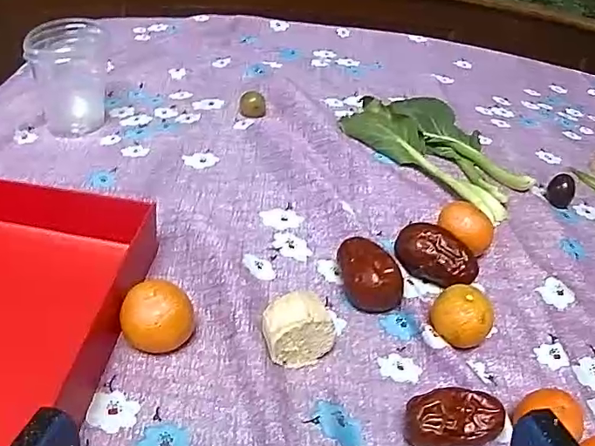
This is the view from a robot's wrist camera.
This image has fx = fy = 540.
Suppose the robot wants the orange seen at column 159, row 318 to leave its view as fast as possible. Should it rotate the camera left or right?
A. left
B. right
B.

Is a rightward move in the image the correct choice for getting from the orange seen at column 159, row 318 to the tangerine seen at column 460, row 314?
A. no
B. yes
B.

